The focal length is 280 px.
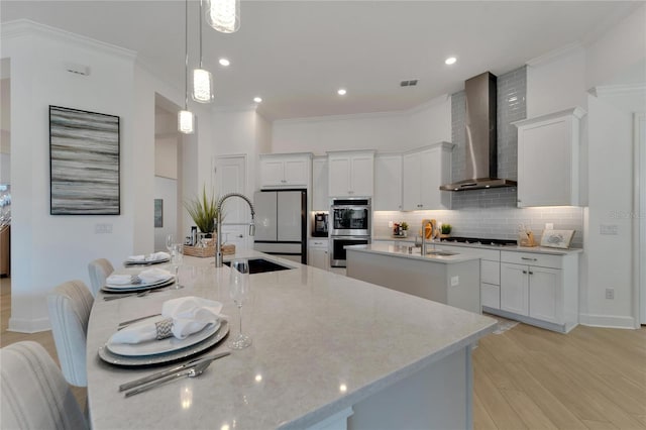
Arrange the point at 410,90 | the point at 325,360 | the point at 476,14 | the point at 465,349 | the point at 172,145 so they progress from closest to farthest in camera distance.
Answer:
the point at 325,360
the point at 465,349
the point at 476,14
the point at 410,90
the point at 172,145

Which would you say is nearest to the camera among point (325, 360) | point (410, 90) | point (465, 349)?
point (325, 360)

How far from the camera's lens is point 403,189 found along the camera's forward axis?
4.87 metres

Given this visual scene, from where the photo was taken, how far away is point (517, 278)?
3.25m

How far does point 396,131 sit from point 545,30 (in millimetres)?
2548

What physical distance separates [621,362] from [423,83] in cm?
381

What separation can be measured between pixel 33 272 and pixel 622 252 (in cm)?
630

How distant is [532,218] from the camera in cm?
364

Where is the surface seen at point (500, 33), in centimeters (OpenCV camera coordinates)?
(192, -196, 305)

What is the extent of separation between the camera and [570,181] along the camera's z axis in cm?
311

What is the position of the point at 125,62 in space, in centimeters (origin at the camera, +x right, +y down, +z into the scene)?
(-240, -186, 343)

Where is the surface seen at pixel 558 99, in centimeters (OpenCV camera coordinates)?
(287, -141, 344)

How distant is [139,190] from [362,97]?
11.8 ft

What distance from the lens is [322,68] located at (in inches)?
150

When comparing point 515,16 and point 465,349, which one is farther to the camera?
point 515,16

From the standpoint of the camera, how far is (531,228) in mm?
3633

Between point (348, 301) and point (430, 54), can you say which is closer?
point (348, 301)

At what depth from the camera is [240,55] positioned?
3492 millimetres

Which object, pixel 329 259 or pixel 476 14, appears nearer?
pixel 476 14

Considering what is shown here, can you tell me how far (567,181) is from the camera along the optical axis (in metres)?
3.13

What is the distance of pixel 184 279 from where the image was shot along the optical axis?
64.2 inches

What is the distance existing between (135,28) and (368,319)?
377 centimetres

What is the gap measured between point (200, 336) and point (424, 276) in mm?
2280
